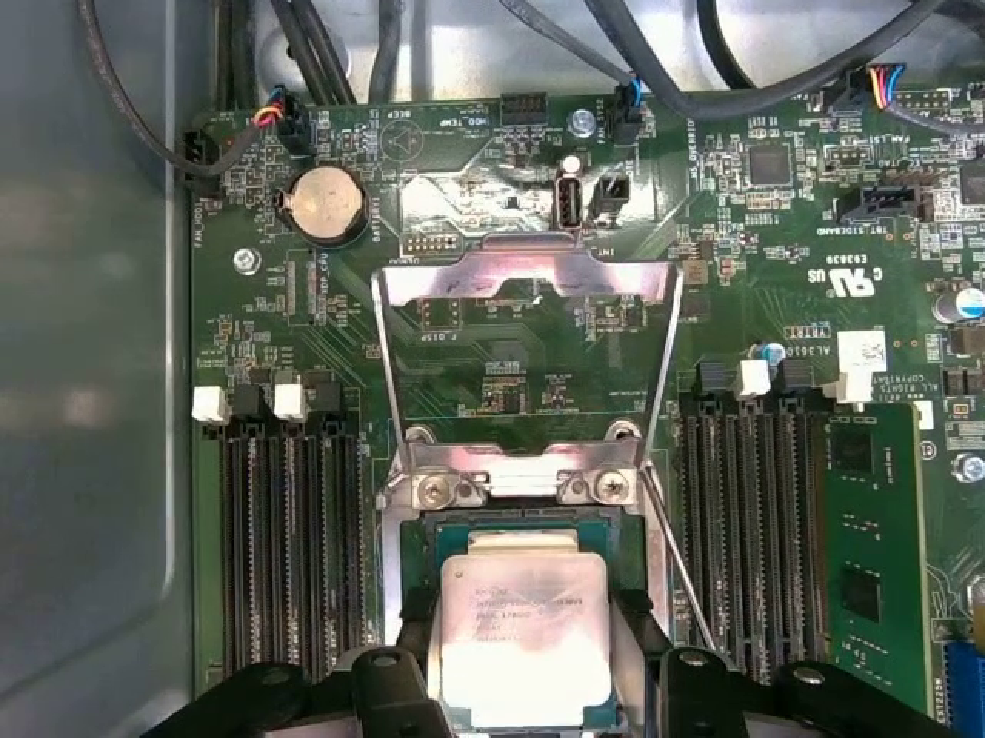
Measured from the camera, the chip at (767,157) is 168 mm away.
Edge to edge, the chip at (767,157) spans 11 mm.
